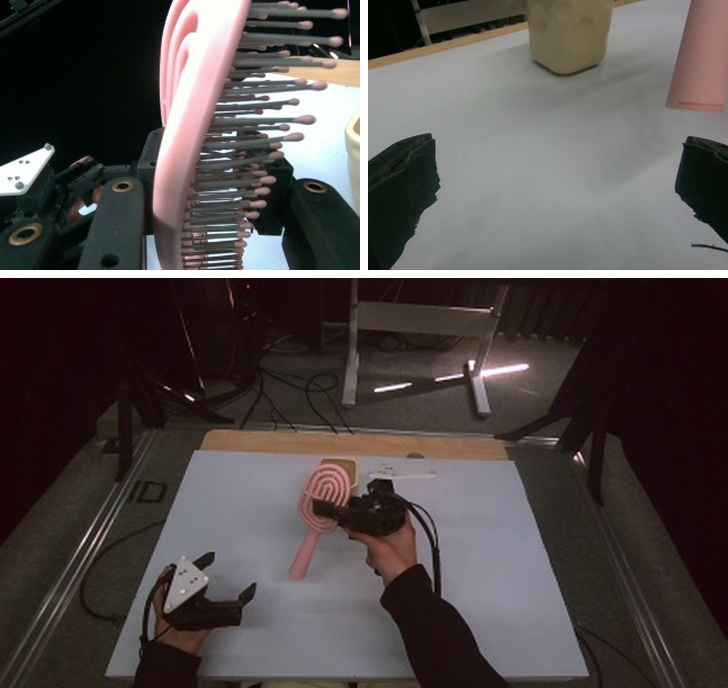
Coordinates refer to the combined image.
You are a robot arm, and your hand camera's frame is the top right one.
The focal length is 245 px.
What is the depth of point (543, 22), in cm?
28.1
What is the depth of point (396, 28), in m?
1.451
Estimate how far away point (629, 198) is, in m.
0.175
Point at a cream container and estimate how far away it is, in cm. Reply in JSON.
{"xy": [570, 34], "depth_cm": 27.0}
